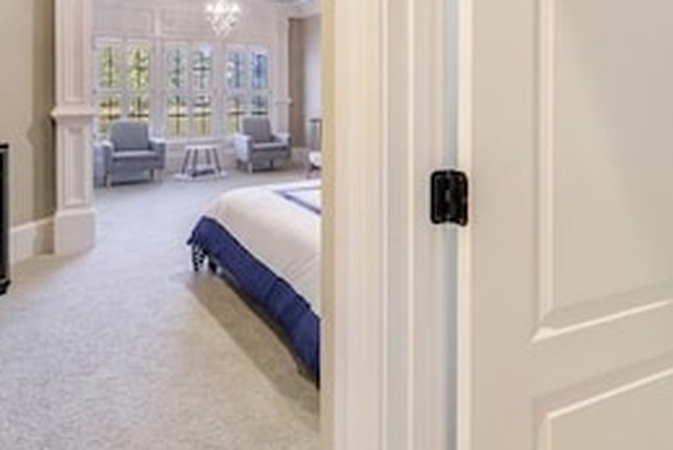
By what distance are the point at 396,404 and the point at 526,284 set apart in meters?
0.28

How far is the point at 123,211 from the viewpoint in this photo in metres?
6.61

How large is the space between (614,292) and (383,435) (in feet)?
1.61

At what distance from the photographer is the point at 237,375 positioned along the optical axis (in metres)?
2.82

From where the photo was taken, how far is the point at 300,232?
9.44 ft

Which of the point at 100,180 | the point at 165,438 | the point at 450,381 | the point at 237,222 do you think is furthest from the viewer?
the point at 100,180

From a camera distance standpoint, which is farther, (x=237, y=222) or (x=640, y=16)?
(x=237, y=222)

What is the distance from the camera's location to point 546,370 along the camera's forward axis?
107 cm

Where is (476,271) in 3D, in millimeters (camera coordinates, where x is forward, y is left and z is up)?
(967, -232, -66)

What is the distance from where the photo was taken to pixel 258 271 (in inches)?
125

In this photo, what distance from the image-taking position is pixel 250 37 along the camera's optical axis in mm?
9868

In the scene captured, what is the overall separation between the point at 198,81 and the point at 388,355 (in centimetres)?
941

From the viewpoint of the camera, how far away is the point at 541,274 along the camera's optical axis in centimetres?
103

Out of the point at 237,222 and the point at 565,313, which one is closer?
the point at 565,313

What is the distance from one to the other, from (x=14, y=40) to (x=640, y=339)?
14.8 ft

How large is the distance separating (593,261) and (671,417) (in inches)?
16.5

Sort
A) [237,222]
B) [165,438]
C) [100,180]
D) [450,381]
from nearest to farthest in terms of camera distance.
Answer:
[450,381] → [165,438] → [237,222] → [100,180]

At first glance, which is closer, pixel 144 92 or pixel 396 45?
pixel 396 45

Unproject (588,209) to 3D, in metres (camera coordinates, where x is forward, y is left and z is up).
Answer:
(1.04, -0.46, 0.03)

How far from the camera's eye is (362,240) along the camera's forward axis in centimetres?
97

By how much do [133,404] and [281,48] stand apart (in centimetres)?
835

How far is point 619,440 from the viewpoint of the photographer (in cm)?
118

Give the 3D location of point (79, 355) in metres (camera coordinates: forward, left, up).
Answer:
(3.10, 1.17, -0.55)
